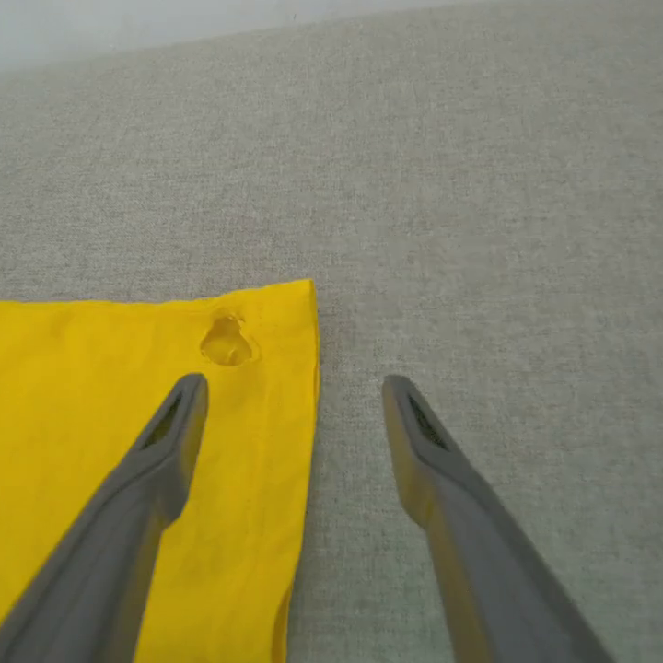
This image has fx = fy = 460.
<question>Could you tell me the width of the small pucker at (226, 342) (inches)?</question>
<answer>Around 0.7 inches.</answer>
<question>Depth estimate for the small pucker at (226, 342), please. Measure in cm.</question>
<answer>Around 16.4 centimeters.</answer>
